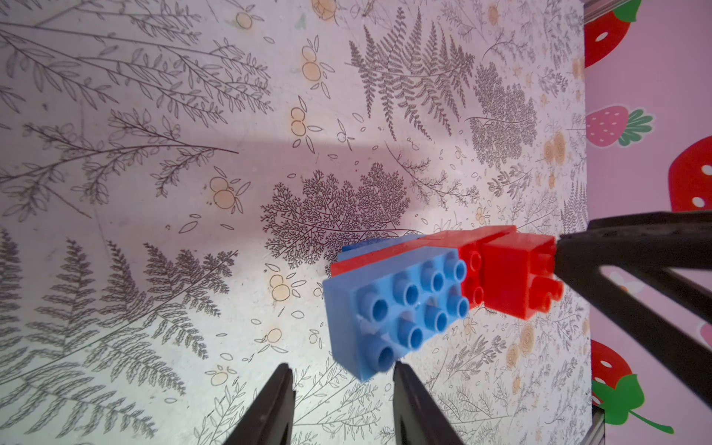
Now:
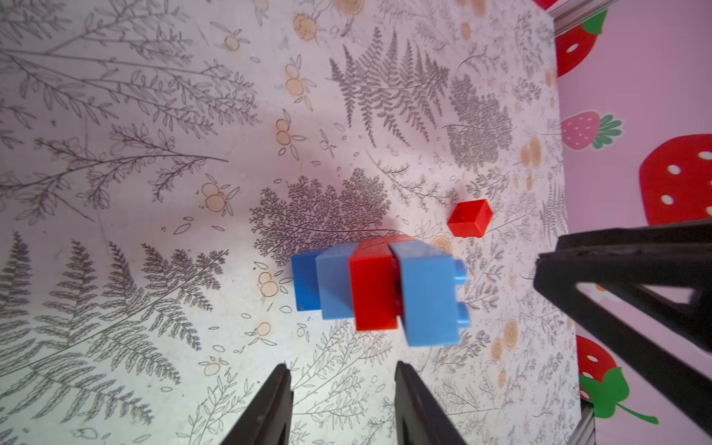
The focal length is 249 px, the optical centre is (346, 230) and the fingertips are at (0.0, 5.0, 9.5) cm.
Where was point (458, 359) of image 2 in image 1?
[473, 366]
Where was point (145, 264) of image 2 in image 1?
[148, 265]
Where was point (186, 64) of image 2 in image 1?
[193, 43]
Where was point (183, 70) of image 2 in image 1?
[190, 49]
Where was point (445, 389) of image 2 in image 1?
[459, 397]
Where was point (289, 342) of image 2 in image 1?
[301, 349]
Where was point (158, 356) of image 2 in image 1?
[161, 365]
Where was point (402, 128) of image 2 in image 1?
[424, 119]
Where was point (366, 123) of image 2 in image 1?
[386, 114]
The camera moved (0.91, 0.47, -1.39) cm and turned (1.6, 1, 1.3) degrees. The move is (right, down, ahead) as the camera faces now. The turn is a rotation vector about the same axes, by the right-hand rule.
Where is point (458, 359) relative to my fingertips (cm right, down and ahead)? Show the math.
In image 1: (473, 366)
Lens distortion: small
Corrected for the turn = (473, 366) rotated by (-1.6, -1, -1.3) degrees = (473, 371)
Shift in x = 473 - 458 = 15 px
Pixels from centre = 473 - 346 = 127 px
Depth = (focal length * move right - pixels from centre * move ahead) / shift = (249 * 0.91 - 127 * (-1.39)) / 15 = (226.59 - (-176.53)) / 15 = 403.12 / 15 = 26.9 cm
Right of the camera ≈ 12.1 cm
Down from the camera ≈ 13.1 cm
From the fingertips = (right, down, depth) - fingertips = (12.1, 13.1, 26.9) - (0.0, 5.0, 9.5) = (12.1, 8.1, 17.4) cm
If I closed now, would that point be between the fingertips? no
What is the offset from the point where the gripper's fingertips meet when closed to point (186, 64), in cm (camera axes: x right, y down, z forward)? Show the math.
In image 1: (193, 43)
Lens distortion: small
Corrected for the turn = (193, 43) rotated by (-1.6, -1, -1.3) degrees = (186, 55)
Shift in y = 55 - 64 = -9 px, too small to triangulate
Estimated depth ≈ 14.1 cm
Right of the camera ≈ -9.1 cm
Down from the camera ≈ -8.9 cm
From the fingertips = (right, down, depth) - fingertips = (-9.1, -8.9, 14.1) - (0.0, 5.0, 9.5) = (-9.1, -13.9, 4.6) cm
If I closed now, would that point be between the fingertips? no
